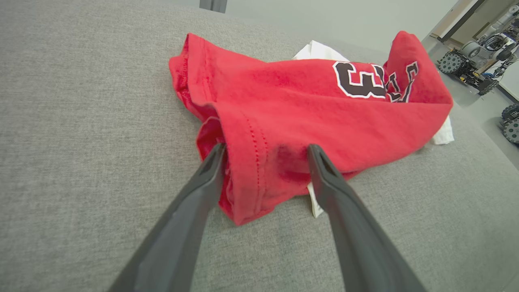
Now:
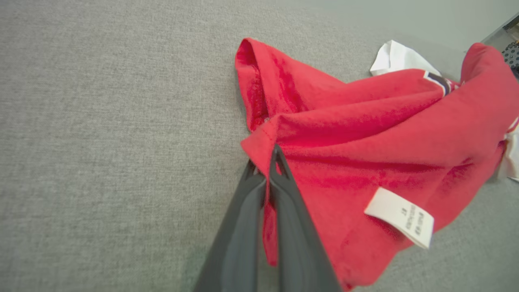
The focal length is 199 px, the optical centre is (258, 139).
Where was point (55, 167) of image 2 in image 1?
out of view
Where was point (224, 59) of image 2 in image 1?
[143, 53]
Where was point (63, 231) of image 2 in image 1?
out of view
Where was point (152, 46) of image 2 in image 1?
[73, 43]
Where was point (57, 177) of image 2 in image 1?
out of view
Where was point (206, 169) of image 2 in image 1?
[110, 138]
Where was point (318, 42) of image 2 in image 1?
[242, 42]
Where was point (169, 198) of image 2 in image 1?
[68, 162]
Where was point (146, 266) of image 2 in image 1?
[36, 221]
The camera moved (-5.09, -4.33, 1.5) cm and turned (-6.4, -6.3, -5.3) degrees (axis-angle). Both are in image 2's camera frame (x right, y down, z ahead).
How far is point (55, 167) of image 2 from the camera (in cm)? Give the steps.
In image 1: out of view, so can't triangulate
Depth ~ 10.4 cm
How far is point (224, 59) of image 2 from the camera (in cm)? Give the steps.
In image 1: (143, 53)
Lens distortion: small
With the camera's turn undone = (143, 53) rotated by (6.4, 6.3, 5.3) degrees = (174, 21)
Disparity in x = 174 - 224 = -50 px
Pixels from centre = 174 - 258 = -84 px
Depth = (focal length * move right - pixels from centre * move ahead) / disparity = (199 * (-5.09) - (-84) * 1.5) / (-50) = (-1012.91 - (-126)) / (-50) = -886.91 / (-50) = 17.7 cm
